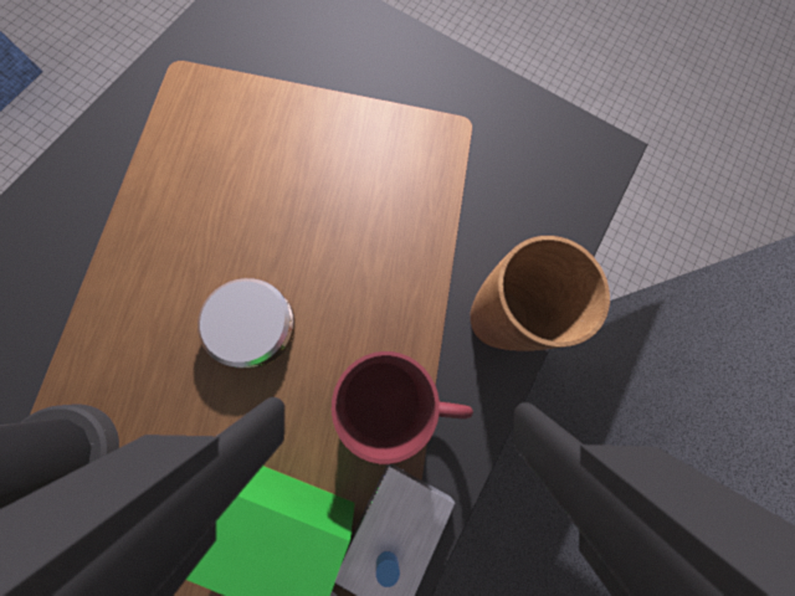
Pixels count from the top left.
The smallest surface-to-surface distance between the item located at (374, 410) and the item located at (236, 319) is 0.069 m.
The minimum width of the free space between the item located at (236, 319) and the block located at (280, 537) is 0.089 m.
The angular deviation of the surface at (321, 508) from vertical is 0 degrees.
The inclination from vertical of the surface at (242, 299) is 90 degrees.
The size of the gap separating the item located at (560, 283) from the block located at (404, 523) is 0.146 m.
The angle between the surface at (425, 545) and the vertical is 90 degrees.
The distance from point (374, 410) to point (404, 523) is 0.101 m.
